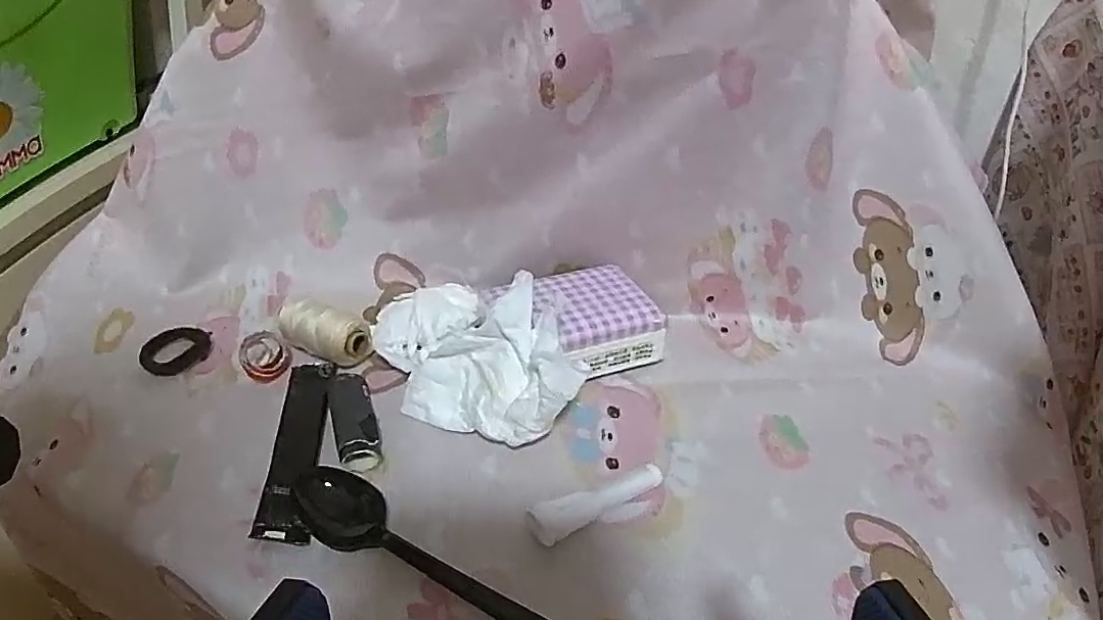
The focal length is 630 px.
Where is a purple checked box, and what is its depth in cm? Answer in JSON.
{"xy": [604, 318], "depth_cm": 26.8}
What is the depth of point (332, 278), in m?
0.32
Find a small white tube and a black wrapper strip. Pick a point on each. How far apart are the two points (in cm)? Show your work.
Small white tube: at (599, 509), depth ≈ 22.1 cm
Black wrapper strip: at (292, 450), depth ≈ 22.6 cm
Offset across the image ≈ 12.1 cm
Depth offset = 22.6 − 22.1 = 0.5 cm
Total distance = √(offset across the image² + depth offset²) = √(12.1² + 0.5²) = 12.1 cm
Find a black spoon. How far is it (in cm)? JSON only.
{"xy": [410, 542], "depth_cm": 19.9}
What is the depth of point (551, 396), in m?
0.23
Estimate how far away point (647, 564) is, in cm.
20.7
